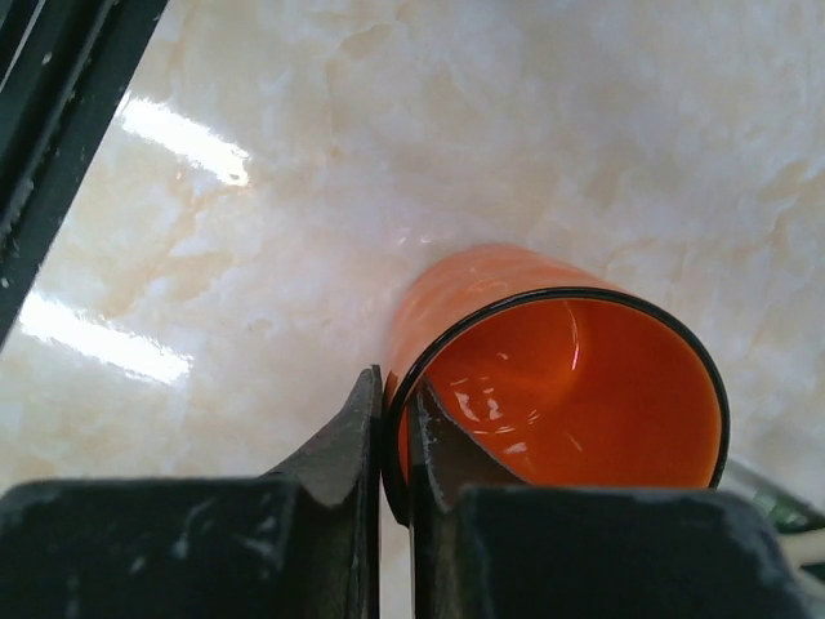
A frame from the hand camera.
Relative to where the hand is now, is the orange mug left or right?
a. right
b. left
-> a
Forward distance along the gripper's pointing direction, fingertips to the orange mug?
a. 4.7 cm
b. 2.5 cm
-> b
